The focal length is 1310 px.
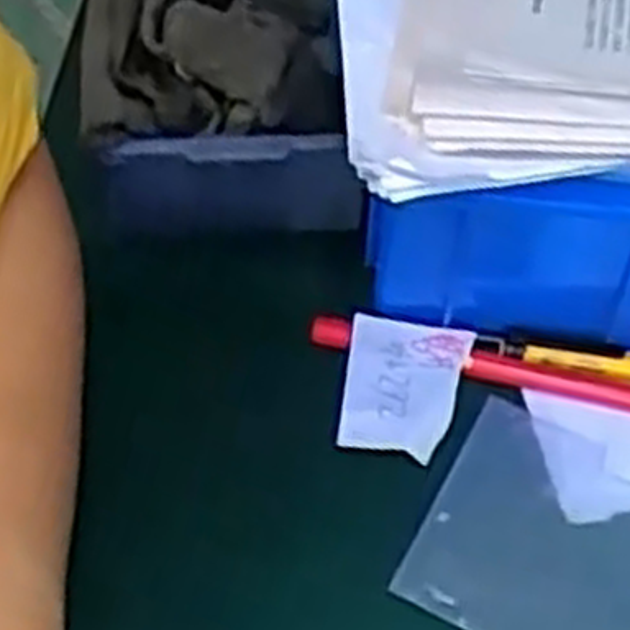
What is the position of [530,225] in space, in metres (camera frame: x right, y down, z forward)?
(0.073, -0.030, 0.444)

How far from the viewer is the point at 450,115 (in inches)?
14.74

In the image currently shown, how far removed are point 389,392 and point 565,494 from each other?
0.07 metres

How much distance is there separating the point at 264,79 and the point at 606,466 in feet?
0.56

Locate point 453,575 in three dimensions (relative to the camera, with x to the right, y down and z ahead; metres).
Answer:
(0.042, 0.079, 0.394)

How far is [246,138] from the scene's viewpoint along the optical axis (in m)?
0.44

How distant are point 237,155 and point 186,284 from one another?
0.05 m

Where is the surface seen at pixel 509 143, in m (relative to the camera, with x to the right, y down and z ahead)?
(0.055, -0.048, 0.369)

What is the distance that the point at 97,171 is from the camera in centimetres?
43.9

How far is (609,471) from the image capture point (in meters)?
0.42

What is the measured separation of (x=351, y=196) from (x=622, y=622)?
171 millimetres

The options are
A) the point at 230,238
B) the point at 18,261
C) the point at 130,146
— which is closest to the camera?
the point at 18,261

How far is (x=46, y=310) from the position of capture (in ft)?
1.16

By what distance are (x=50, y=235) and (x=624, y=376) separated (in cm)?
19.7

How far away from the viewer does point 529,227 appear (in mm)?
444

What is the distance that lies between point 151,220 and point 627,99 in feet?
0.58

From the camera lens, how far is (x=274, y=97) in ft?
1.47

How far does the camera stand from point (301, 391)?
1.437 ft

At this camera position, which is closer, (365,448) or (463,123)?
(463,123)

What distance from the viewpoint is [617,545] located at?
407 mm

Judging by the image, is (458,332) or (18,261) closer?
(18,261)

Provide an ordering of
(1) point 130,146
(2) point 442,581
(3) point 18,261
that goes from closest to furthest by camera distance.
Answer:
1. (3) point 18,261
2. (2) point 442,581
3. (1) point 130,146
